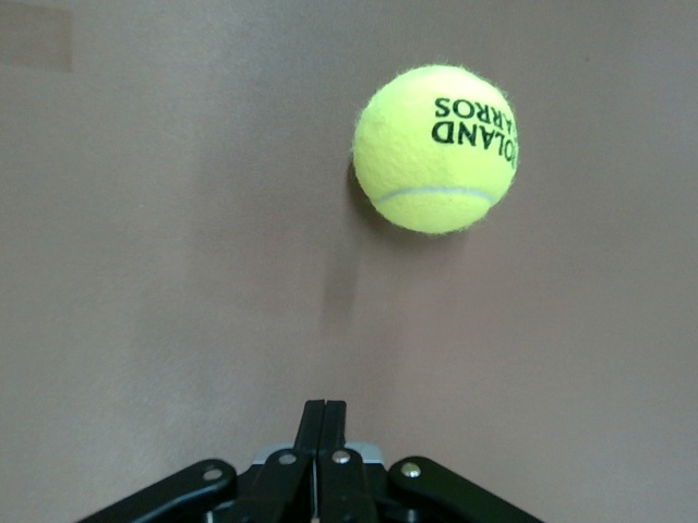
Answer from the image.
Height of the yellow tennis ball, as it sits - 6.1 cm
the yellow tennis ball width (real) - 6.4 cm
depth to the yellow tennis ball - 15.0 cm
